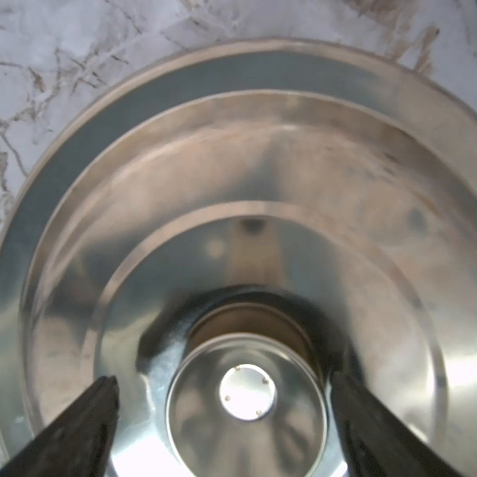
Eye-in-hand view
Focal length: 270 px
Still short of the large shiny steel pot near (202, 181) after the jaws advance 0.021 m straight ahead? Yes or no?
yes
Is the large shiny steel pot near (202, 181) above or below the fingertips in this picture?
above
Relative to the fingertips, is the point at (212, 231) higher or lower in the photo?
higher
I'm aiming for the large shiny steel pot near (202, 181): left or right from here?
left
